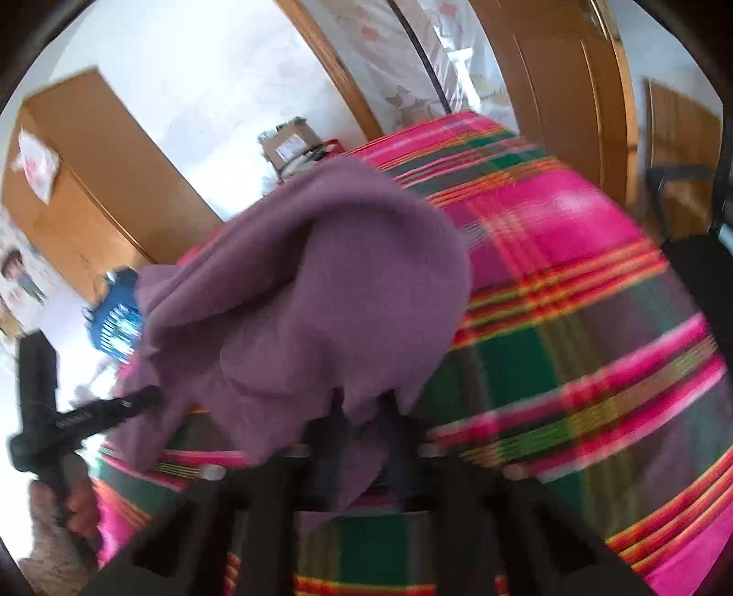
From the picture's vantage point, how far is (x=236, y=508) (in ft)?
0.216

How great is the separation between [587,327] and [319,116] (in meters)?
1.353

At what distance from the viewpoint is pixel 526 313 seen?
0.507 feet

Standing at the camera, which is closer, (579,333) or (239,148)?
(579,333)

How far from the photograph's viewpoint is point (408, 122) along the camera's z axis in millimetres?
1251

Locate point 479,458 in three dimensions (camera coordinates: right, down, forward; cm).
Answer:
(5.9, 6.9, 12.1)

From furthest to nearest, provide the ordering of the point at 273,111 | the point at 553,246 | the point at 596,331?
the point at 273,111 > the point at 553,246 > the point at 596,331

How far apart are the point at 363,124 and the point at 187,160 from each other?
0.979 m

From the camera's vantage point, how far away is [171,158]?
110.8 centimetres

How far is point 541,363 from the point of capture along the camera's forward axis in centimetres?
13.4

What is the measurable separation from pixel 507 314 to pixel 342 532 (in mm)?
162

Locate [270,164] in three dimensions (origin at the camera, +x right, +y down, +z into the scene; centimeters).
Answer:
(-46.8, -79.2, 120.3)

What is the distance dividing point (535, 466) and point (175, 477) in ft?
0.929

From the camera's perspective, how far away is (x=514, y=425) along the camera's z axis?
4.84 inches

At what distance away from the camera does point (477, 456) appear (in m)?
0.122

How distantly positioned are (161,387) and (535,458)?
0.996ft

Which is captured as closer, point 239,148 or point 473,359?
point 473,359

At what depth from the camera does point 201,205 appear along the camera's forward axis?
4.313 feet

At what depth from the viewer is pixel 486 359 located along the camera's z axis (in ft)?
0.497

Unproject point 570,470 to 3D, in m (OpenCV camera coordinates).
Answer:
(0.100, 0.071, 0.093)

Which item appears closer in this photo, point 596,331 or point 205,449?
point 596,331

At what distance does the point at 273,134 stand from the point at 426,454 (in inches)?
57.49

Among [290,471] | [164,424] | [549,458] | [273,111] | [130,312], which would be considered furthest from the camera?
[273,111]
